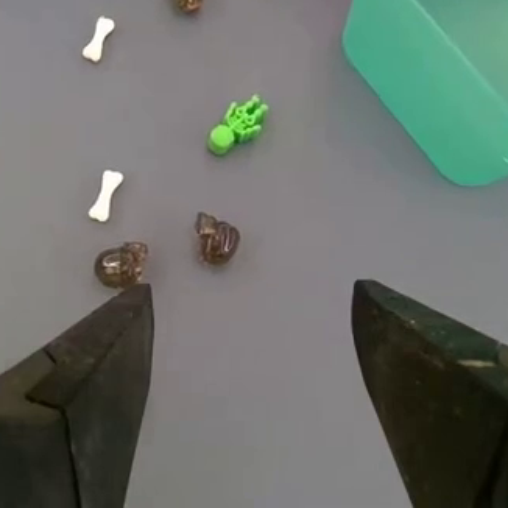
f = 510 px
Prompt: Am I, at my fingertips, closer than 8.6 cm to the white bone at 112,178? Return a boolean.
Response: False

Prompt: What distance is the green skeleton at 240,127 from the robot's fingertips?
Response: About 15.2 cm.

